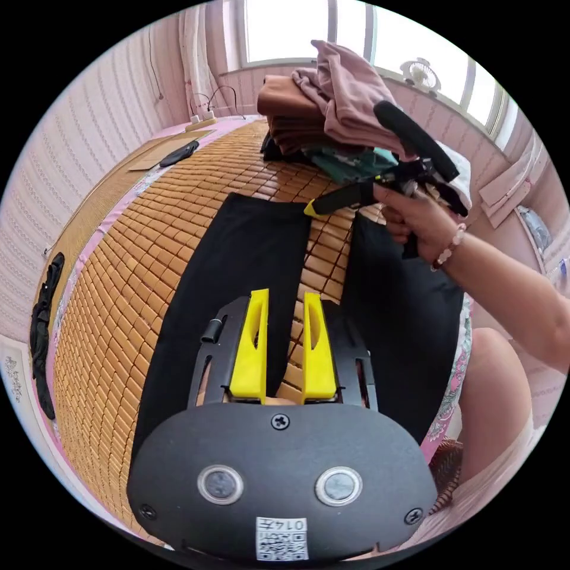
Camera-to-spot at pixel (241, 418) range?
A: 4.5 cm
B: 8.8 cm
A
